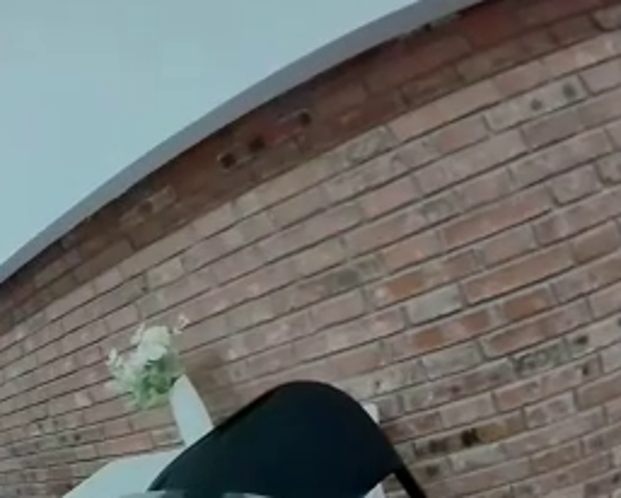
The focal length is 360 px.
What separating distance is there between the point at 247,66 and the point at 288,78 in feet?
0.268

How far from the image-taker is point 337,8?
64.6 cm

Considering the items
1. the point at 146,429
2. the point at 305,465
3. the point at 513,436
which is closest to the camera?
the point at 305,465

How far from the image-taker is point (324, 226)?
2.574 feet

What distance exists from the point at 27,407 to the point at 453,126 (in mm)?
1468

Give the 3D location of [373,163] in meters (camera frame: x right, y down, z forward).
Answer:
(0.129, -0.173, 0.770)

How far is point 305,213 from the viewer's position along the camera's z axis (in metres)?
0.791

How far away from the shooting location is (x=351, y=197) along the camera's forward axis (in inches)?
30.57

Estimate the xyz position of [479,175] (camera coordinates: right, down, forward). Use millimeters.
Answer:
(334, -148, 737)

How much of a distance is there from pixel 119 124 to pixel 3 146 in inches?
16.53

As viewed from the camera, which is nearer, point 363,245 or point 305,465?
point 305,465

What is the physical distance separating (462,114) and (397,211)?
0.774ft

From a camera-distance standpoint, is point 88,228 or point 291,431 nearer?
point 291,431

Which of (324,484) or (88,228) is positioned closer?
(324,484)

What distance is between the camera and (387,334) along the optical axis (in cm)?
75.9

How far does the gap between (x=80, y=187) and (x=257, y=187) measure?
0.407 meters

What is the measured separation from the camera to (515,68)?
725 millimetres

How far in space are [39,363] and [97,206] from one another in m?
0.590

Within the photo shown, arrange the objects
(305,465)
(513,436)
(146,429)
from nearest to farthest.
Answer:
(305,465), (513,436), (146,429)

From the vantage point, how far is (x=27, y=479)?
3.072ft

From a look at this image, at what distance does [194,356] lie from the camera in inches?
32.57

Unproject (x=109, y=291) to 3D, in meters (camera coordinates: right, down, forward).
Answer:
(-0.526, 0.103, 0.871)

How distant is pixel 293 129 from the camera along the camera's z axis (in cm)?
79.8
